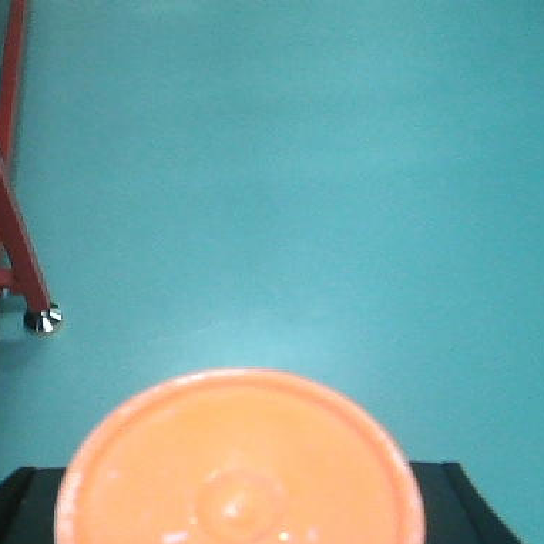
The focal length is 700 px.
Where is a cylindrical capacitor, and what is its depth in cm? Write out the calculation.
Pixel: (241, 520)
Opposite edges: (54, 526), (425, 526)
Size in the image = 425 - 54 = 371 px
Actual size ≈ 5.5 cm
Distance = focal length × actual size / size in the image = 700 × 5.5 / 371 = 10.4 cm
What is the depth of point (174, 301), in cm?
142.8
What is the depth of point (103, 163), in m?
1.673
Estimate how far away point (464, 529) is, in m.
0.111
